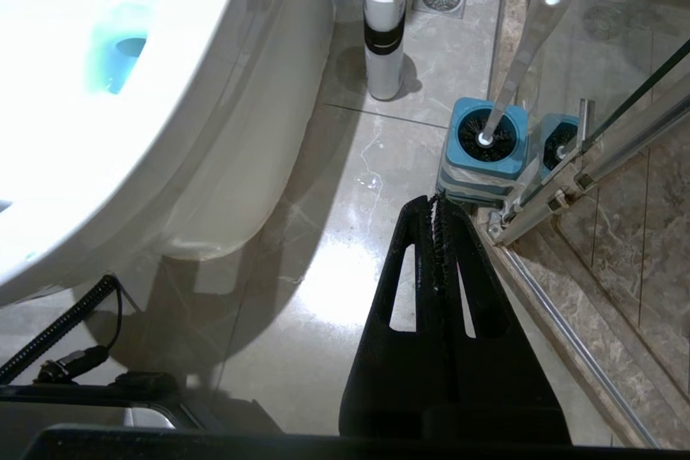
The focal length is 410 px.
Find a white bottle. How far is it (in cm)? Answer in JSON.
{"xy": [379, 87], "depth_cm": 70.7}
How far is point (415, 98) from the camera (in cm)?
75.0
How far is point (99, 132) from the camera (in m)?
0.28
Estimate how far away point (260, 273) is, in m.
0.67
